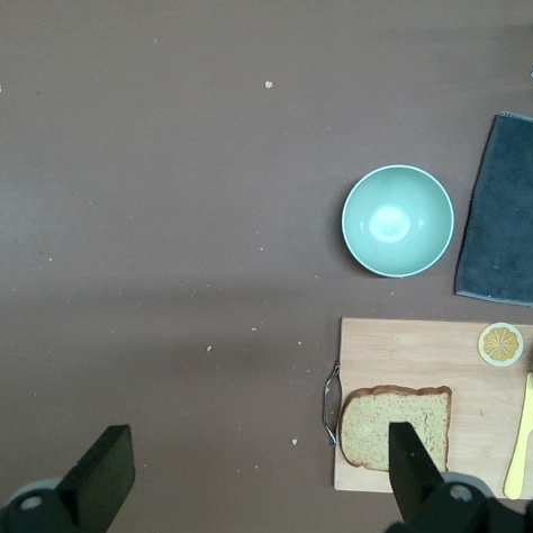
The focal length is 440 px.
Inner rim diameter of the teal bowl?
approx. 118 mm
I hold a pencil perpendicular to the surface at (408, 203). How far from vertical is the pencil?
approx. 24 degrees
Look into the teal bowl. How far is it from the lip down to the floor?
approx. 36 mm
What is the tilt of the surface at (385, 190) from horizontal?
approx. 29 degrees
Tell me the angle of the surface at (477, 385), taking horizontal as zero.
approx. 1 degree
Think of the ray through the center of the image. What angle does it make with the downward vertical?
approx. 6 degrees
